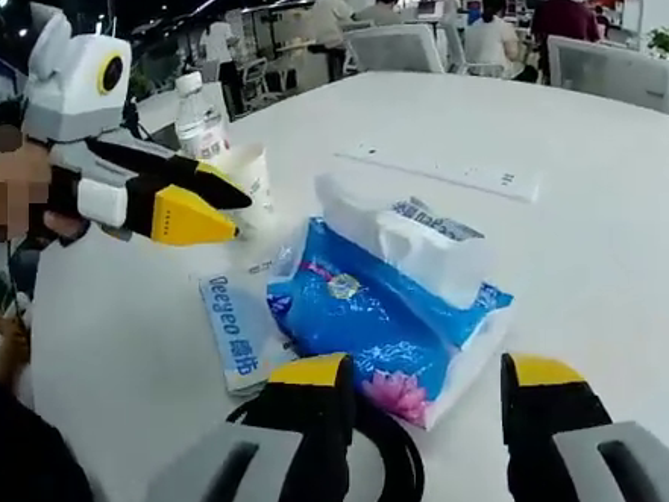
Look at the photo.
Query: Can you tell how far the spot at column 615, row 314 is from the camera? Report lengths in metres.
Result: approx. 0.168 m
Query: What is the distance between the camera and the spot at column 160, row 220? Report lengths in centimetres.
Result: approx. 15.7 cm
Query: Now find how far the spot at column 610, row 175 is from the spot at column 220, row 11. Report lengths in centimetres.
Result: approx. 614.3 cm
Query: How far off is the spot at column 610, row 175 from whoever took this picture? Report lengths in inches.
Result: approx. 11.5 in
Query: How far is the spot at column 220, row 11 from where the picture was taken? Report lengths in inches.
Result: approx. 167.0 in
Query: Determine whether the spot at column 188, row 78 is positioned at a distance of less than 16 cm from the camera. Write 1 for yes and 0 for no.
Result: 0
